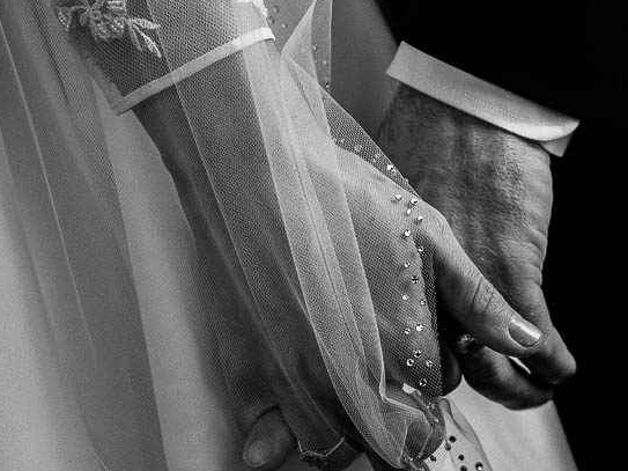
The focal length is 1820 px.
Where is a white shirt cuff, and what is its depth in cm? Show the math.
Location: (481, 98)
Edges: (391, 60), (568, 139)
Size in the image = sqrt((568 - 391)^2 + (139 - 60)^2) = 194 px
True size ≈ 8.5 cm
Depth = focal length * true size / size in the image = 1820 * 8.5 / 194 = 79.7 cm
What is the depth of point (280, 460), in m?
0.696
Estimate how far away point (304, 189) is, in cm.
67.8
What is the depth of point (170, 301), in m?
0.712
